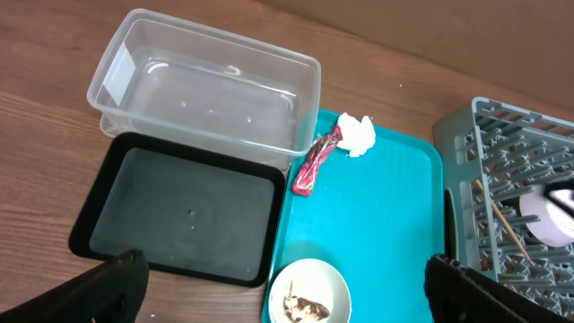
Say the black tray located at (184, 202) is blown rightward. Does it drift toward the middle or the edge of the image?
the middle

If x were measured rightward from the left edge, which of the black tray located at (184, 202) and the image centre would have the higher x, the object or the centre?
the centre

